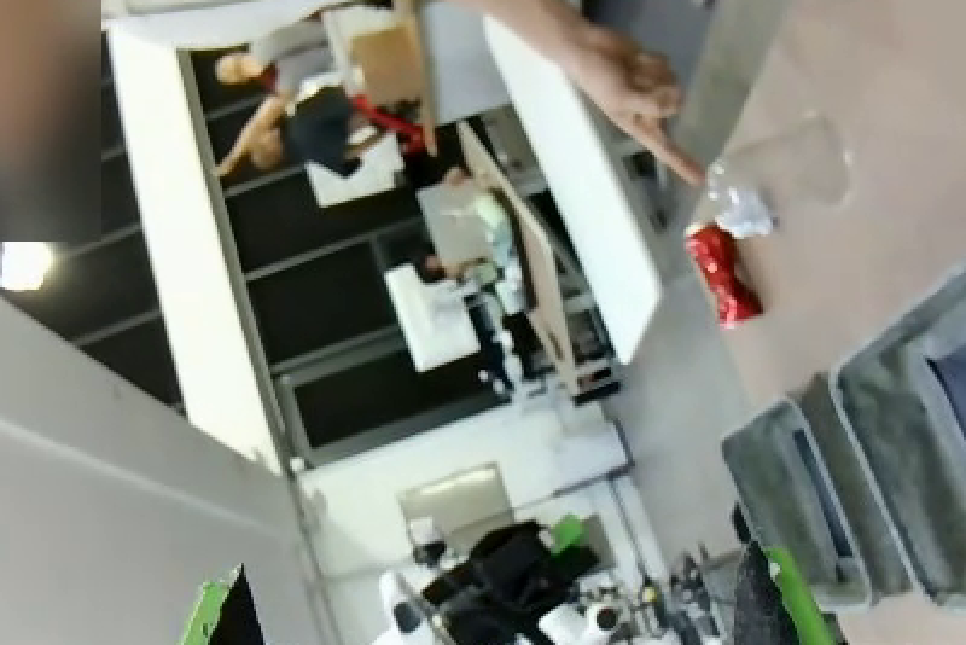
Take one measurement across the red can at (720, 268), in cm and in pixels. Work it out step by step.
Physical size ~ 12.3 cm
Endpoints: (700, 222), (744, 319)
Apparent size = sqrt((744 - 700)**2 + (319 - 222)**2) = 107 px
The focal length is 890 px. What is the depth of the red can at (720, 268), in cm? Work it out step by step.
Depth = focal length * physical size / apparent size = 890 * 12.3 / 107 = 102.3 cm
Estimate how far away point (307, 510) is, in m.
5.518
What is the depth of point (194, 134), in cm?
528.9
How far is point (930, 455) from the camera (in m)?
0.661
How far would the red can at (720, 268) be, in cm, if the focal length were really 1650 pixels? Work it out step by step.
Depth = focal length * physical size / apparent size = 1650 * 12.3 / 107 = 189.7 cm
